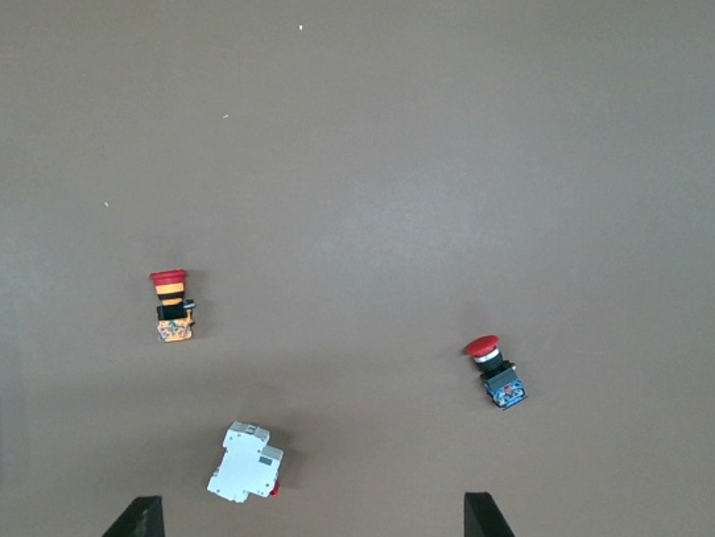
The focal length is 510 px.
Operator: What lateral offset do the fingertips have to make up to be aligned with the breaker at pixel <246, 463>, in cm? Format: JSON Use signs: + is left.
Robot: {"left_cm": 9.6}
Operator: What's the approach-axis offset to the breaker at pixel <246, 463> from the fingertips, in cm? Format: JSON
Robot: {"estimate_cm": 37.8}
